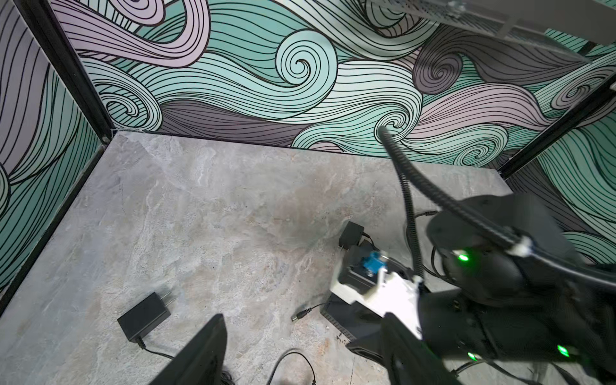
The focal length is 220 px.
From where this photo was taken, how far away is the spot at (182, 330)? A rough figure will do.
Answer:
315 millimetres
Tell me the distance from the viewpoint to the loose black barrel plug seen at (299, 315). A rough figure will do.
Answer:
348 millimetres
Can you tell how far the black power adapter seen at (143, 315) is from the camera? A rough figure will do.
Answer:
295 millimetres
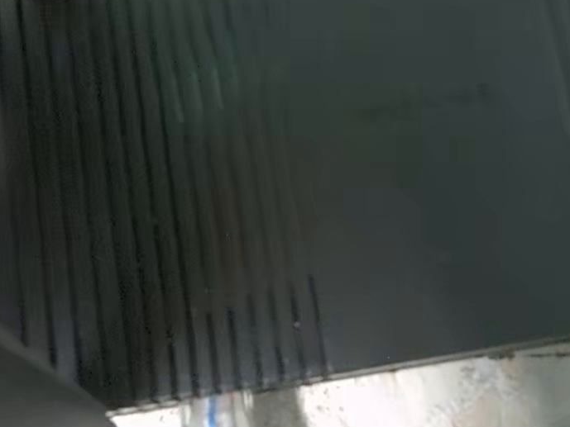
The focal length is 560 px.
From where this photo was taken, how far away is the spot at (207, 412)? A rough figure will do.
Answer:
82 millimetres
Tell me the distance from the viewpoint to the spot at (434, 65). A rough figure will do.
Answer:
91 millimetres
Can you tell how far the spot at (147, 341) is from the camera? A rough figure will do.
Answer:
78 millimetres
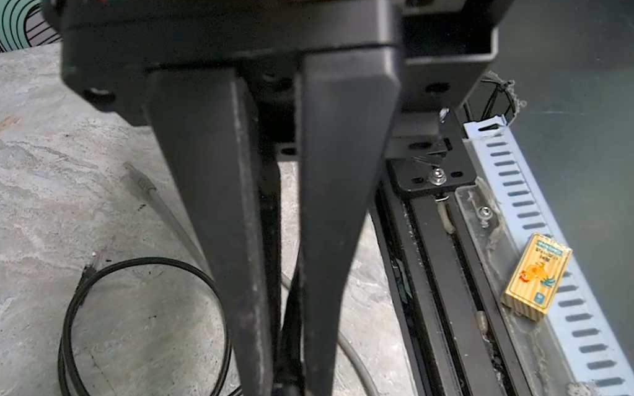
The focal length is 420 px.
From where this photo was taken, how far away is the spot at (437, 120)? A rough figure will do.
Answer:
132 millimetres
Tell me the distance from the viewpoint to the spot at (46, 269). A rough figure will do.
Answer:
364 millimetres
Can you tell how far the spot at (62, 250) is from the camera? A rough figure will do.
Answer:
376 millimetres
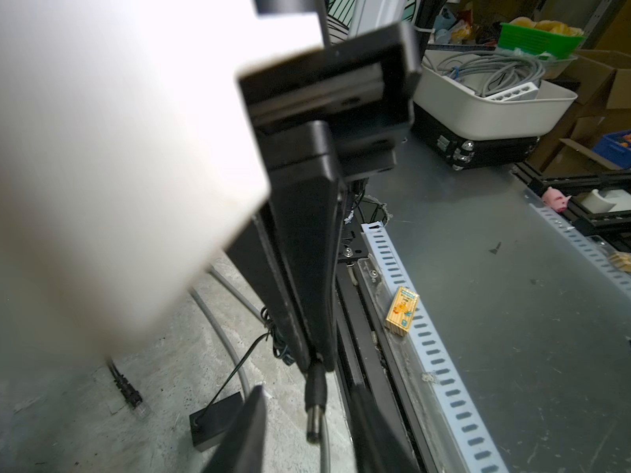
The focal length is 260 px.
From where this photo was taken, how far away is the plug seen at (315, 405)? A rough figure will do.
Answer:
93 millimetres
Tell me the distance from the viewpoint to the spot at (543, 270). A rough figure will do.
Answer:
447 millimetres
Can you tell how far the spot at (508, 176) is from the camera? A rough figure will do.
Answer:
630 millimetres
